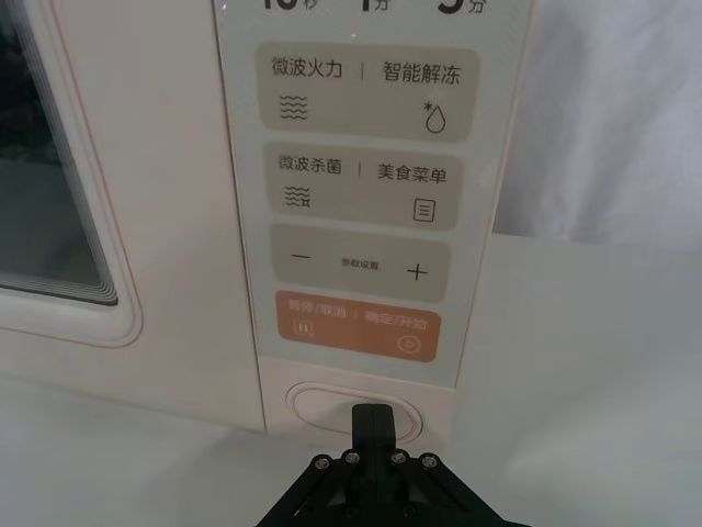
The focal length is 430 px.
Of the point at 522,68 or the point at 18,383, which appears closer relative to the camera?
the point at 522,68

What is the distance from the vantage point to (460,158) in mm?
117

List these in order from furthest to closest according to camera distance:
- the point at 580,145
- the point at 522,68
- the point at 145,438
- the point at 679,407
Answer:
the point at 580,145
the point at 679,407
the point at 145,438
the point at 522,68

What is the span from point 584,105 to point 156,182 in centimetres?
41.0

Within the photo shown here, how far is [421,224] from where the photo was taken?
0.423ft

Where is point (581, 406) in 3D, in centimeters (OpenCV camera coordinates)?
(12.9, 7.8, 23.8)

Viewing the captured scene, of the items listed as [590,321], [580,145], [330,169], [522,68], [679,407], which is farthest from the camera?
[580,145]

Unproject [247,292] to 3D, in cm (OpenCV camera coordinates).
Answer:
(-3.8, 1.0, 15.8)

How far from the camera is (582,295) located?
1.078ft

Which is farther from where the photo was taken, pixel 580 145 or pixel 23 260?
pixel 580 145

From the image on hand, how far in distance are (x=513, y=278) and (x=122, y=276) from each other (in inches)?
11.18

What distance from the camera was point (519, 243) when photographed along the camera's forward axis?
398mm

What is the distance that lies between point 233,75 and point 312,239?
5.3 cm

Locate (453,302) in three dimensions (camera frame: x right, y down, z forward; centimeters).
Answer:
(3.4, 1.2, 14.1)

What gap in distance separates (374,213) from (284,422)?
0.113 m

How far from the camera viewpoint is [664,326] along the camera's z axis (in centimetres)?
29.9

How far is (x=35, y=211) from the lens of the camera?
17.0 cm

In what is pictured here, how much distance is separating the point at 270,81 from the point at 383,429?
117 millimetres

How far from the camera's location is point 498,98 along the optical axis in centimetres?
10.8

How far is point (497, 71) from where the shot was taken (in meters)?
0.104

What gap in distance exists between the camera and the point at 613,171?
43.1 cm

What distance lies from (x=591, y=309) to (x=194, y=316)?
27.8 centimetres
